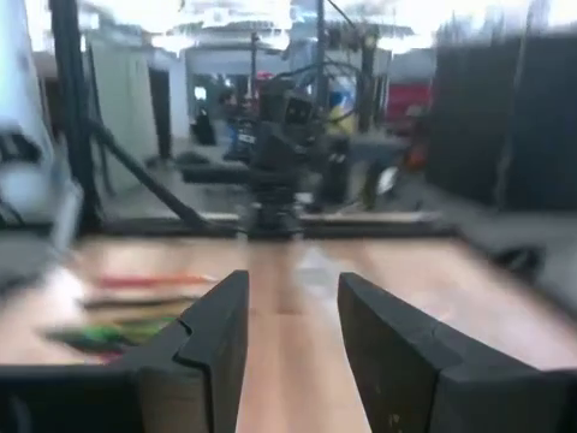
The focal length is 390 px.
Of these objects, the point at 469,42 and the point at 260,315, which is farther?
the point at 469,42

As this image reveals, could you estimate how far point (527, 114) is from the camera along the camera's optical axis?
3.636m

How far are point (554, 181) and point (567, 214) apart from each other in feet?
1.132

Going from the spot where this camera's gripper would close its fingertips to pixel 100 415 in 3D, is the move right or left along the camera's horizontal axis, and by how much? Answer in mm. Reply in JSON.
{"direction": "left", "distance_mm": 20}

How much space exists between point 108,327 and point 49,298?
130 millimetres

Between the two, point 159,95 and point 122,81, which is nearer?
point 122,81

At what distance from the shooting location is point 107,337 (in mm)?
418

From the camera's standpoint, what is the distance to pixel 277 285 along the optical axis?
22.26 inches

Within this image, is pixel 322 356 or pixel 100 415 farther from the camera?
pixel 322 356

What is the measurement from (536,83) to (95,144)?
3942 millimetres

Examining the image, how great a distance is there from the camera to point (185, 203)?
0.758 m

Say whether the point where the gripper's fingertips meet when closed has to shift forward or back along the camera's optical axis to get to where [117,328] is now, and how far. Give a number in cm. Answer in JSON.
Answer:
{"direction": "forward", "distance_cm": 32.8}

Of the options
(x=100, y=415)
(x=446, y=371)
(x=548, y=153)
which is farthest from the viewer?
(x=548, y=153)

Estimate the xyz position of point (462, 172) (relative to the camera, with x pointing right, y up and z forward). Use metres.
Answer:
(1.828, 0.464, 4.278)

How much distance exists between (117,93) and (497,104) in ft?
11.899

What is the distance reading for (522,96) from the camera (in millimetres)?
3608

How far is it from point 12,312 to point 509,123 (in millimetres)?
4124

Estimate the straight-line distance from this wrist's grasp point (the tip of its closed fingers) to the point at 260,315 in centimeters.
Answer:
39.2

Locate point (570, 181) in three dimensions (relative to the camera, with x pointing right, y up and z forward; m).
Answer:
(2.537, 0.320, 3.710)

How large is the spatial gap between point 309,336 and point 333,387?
0.087m

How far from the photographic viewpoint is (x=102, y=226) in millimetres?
761

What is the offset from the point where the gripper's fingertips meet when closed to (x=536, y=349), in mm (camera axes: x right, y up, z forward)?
(262, -123, 326)

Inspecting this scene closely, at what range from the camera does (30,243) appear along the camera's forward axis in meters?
0.709

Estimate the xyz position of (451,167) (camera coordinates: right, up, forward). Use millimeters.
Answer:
(1769, 531, 4409)

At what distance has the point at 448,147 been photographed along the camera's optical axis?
4414mm

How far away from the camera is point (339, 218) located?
0.844 metres

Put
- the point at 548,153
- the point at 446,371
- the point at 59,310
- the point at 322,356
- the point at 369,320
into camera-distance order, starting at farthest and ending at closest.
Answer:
the point at 548,153 → the point at 59,310 → the point at 322,356 → the point at 369,320 → the point at 446,371
